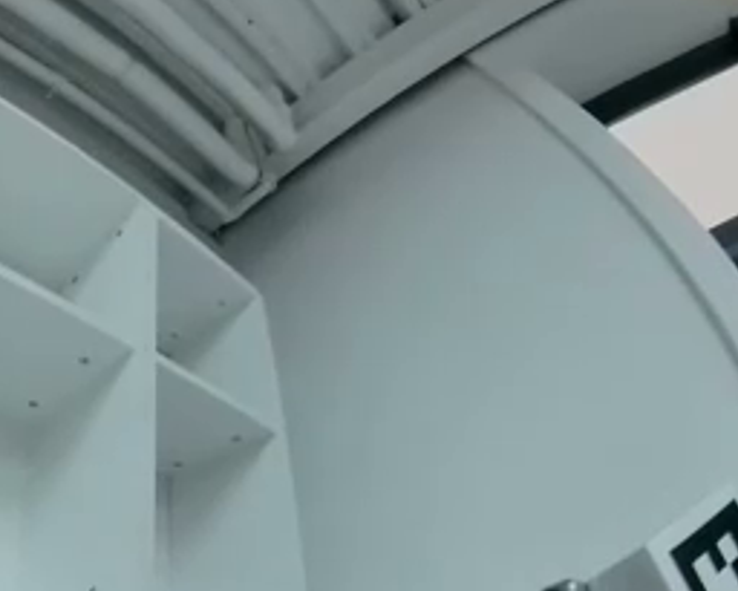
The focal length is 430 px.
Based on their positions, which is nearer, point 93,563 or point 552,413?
point 93,563

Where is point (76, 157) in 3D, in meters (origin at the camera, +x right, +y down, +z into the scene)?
(-0.394, -0.236, 0.568)

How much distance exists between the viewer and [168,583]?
54.2cm

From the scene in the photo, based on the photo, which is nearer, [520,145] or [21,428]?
[21,428]

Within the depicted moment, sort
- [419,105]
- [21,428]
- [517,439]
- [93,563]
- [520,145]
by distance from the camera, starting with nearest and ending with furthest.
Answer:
[93,563]
[21,428]
[517,439]
[520,145]
[419,105]

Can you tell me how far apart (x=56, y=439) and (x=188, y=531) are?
292mm

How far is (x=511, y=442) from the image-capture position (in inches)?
32.97

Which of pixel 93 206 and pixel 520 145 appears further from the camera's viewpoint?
pixel 520 145

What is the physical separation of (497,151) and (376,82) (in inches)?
19.38

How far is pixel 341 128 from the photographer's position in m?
1.601

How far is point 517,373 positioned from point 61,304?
81.6 centimetres

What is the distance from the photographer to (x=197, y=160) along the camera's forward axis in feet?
4.541

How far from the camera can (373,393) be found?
1.016m

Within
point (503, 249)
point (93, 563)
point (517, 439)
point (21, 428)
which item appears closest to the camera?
point (93, 563)

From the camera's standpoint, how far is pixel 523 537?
72.4 centimetres

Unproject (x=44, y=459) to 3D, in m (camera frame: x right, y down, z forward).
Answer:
(-0.403, 0.191, 0.420)

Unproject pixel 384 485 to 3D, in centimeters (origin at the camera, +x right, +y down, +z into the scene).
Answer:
(5.2, 37.5, 87.1)

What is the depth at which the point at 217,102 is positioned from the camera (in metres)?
1.512

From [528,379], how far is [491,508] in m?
0.258

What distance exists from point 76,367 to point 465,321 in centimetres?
81.0

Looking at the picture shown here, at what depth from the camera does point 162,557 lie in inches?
22.20

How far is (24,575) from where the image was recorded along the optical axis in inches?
12.47

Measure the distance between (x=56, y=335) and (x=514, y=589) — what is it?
2.628ft
